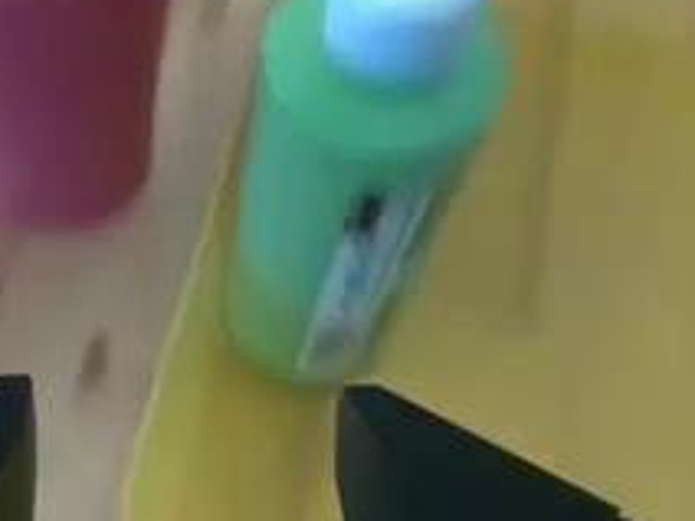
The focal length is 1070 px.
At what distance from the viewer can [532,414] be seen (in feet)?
1.106

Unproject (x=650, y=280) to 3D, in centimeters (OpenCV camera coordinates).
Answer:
(9.1, 0.6, 36.4)

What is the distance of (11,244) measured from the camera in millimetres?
333

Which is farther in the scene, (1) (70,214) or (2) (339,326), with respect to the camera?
(1) (70,214)

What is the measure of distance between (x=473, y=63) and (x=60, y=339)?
167 mm

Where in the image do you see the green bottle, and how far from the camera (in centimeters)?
(365, 162), 21.4 centimeters

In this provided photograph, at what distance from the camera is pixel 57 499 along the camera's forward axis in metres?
0.300

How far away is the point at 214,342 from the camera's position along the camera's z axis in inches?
12.99

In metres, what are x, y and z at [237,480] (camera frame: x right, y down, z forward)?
(-0.033, 0.064, 0.312)

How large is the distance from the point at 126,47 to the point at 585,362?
0.173m

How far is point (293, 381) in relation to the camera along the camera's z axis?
0.321 metres

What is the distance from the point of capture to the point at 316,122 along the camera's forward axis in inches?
8.32

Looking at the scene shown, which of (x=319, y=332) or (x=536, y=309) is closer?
(x=319, y=332)

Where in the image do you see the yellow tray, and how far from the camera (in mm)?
(673, 296), 363 mm

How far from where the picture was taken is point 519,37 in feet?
1.315

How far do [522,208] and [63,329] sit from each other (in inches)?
6.09

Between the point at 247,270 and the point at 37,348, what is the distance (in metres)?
0.082

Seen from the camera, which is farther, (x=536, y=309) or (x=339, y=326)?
(x=536, y=309)

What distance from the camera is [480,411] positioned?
335 mm
